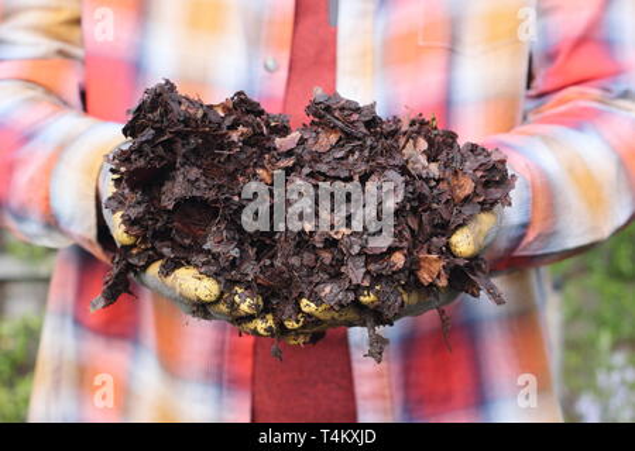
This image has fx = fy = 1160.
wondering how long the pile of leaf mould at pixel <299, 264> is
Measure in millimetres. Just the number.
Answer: 250
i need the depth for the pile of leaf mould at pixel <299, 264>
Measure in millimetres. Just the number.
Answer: 724
